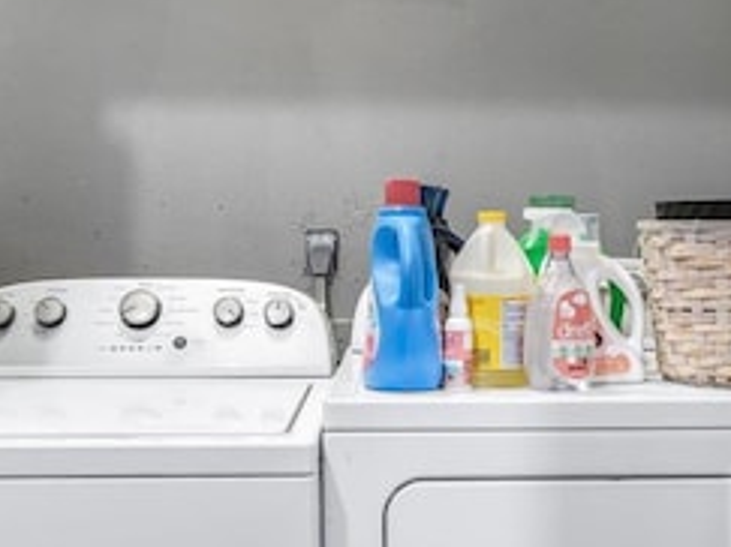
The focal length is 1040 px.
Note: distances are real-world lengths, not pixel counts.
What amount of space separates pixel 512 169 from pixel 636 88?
307 millimetres

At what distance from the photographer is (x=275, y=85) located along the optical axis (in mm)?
2169

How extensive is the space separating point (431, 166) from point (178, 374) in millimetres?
691

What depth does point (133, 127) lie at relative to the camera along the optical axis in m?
2.18

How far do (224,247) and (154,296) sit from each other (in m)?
0.31

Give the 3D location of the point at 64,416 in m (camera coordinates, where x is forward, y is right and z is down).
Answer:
(1.43, -0.41, 0.20)

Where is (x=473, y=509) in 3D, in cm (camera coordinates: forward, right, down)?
(128, 14, 29)

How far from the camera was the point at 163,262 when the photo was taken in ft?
7.14

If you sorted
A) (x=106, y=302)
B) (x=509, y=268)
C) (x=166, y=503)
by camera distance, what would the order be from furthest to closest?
(x=106, y=302), (x=509, y=268), (x=166, y=503)

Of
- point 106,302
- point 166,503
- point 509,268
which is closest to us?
point 166,503

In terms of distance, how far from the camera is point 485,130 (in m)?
2.15

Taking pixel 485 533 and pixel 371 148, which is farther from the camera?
pixel 371 148

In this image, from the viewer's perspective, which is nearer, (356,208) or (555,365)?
(555,365)

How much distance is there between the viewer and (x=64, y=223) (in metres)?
2.19

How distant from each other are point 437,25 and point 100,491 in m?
1.28

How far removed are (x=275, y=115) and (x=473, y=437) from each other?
3.54 feet

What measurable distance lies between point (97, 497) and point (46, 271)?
3.45 ft

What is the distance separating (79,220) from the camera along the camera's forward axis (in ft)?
7.17

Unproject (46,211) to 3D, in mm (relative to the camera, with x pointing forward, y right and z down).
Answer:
(2189, -660, -127)

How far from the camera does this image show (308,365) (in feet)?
6.06

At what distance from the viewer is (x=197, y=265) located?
2174 millimetres

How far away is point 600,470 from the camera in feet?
4.21

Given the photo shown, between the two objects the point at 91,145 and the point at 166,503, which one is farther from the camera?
the point at 91,145
